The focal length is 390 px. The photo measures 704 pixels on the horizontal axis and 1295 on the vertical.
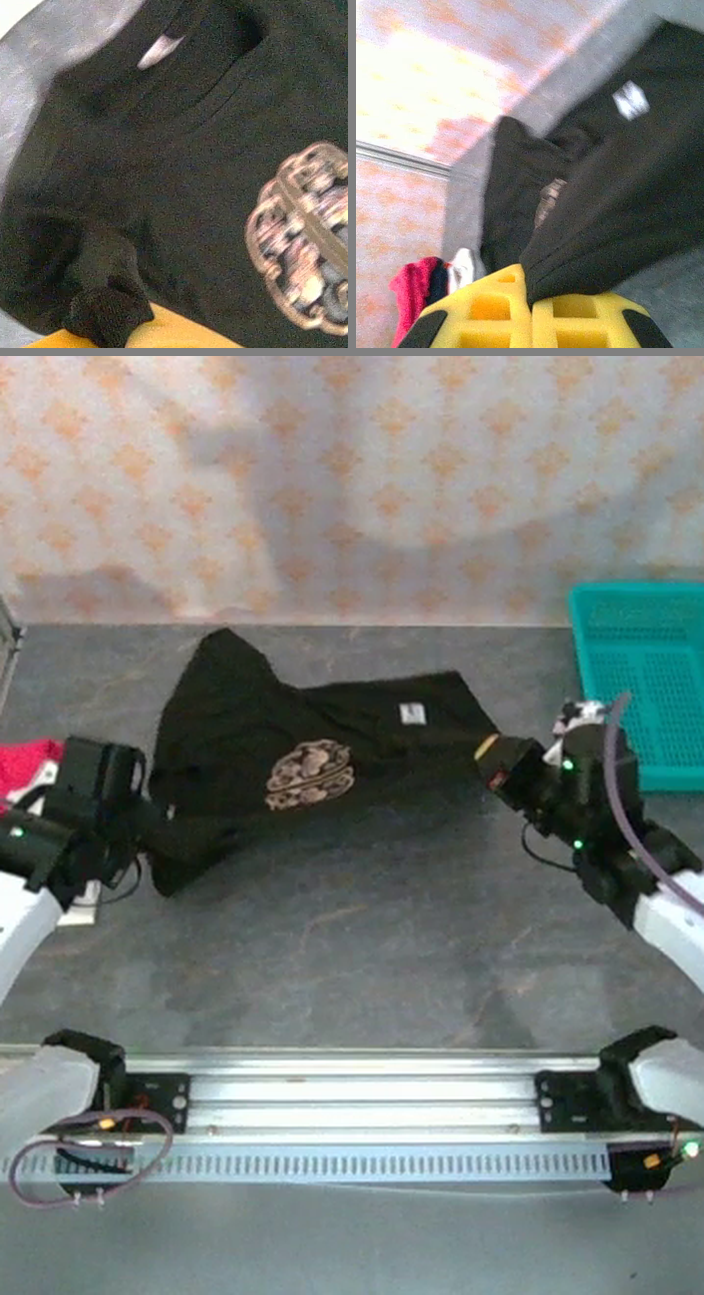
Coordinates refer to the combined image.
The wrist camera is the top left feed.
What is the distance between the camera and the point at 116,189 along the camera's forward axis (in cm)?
25.0

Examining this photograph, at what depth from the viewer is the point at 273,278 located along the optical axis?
0.30 meters

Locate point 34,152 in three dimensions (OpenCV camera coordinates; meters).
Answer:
(-0.082, -0.013, 0.223)

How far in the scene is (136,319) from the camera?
0.08m

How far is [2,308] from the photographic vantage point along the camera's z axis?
0.22 meters

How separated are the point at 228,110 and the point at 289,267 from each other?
4.93 inches

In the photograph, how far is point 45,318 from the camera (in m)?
0.22

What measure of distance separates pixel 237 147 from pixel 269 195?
44mm

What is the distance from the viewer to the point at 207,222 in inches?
10.80

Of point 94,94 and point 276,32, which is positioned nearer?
point 94,94

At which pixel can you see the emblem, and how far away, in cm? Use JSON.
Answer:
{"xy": [319, 240], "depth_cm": 31.6}

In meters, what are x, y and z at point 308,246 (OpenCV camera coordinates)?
(0.100, 0.054, 0.312)

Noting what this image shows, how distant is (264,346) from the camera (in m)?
0.29

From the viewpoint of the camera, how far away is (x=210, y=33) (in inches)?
11.26

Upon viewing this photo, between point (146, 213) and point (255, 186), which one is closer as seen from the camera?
point (146, 213)

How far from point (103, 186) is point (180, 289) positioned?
8.7cm

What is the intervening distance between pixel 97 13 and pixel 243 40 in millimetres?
113

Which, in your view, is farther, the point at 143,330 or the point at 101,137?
the point at 101,137
